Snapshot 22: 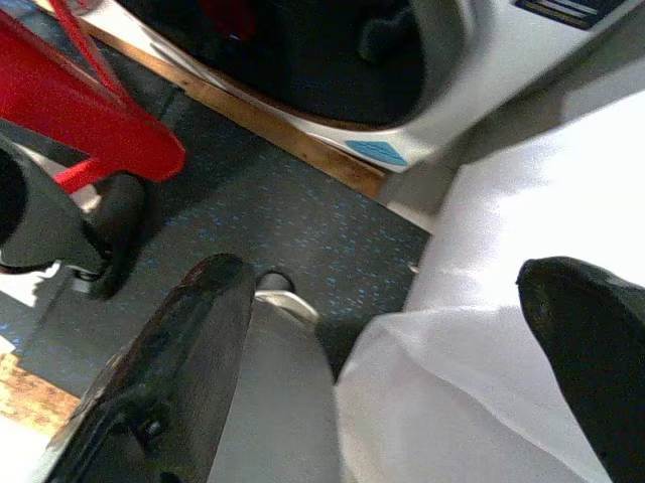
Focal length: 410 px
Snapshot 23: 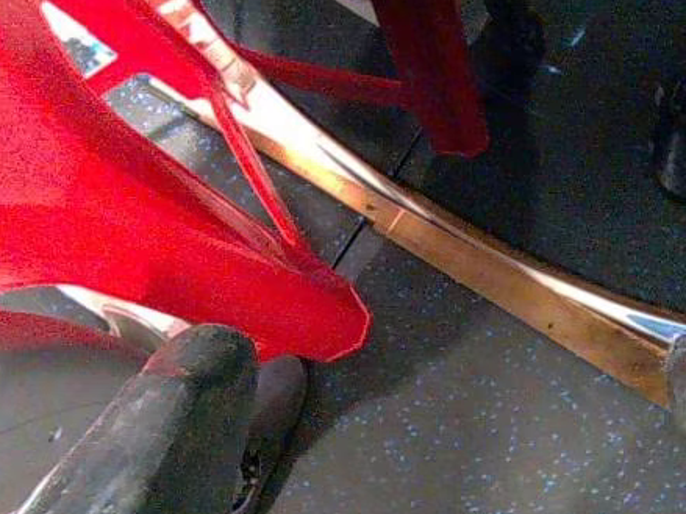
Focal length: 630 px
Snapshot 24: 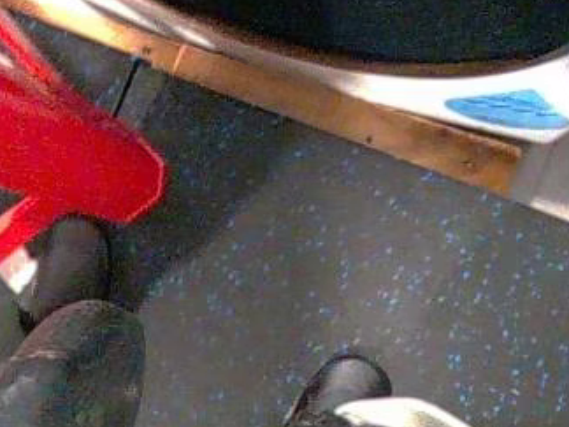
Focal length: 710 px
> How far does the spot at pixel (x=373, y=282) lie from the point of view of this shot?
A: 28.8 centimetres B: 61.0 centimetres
B
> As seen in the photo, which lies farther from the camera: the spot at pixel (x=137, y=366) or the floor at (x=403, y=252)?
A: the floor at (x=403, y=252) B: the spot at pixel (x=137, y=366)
A
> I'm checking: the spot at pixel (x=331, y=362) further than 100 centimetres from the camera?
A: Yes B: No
B
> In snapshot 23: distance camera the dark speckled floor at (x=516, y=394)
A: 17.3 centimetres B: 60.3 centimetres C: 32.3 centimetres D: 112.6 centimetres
B
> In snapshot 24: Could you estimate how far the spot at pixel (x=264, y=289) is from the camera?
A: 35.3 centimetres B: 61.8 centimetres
B
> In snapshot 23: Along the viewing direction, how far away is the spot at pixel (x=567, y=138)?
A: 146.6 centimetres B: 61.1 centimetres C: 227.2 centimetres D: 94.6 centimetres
B
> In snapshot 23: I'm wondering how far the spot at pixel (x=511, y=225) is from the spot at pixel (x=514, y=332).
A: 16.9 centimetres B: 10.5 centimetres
B
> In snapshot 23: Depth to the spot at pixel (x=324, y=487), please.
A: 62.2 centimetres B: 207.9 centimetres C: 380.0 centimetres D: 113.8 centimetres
A
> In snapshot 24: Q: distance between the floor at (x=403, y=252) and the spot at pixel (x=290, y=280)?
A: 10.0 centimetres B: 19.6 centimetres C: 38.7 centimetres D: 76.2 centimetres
A
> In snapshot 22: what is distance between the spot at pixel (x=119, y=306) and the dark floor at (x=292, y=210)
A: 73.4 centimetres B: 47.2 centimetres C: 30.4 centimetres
C
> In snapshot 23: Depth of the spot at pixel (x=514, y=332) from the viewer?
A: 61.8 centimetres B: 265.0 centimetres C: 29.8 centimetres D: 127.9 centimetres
A
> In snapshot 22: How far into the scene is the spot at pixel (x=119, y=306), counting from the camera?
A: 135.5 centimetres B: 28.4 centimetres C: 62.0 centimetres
C
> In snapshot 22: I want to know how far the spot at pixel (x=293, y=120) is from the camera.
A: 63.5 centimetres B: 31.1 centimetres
A
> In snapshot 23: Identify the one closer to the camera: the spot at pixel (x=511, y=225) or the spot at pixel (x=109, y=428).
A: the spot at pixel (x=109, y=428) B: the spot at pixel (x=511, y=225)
A
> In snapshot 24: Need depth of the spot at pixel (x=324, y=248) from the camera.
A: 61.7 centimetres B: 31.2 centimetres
A
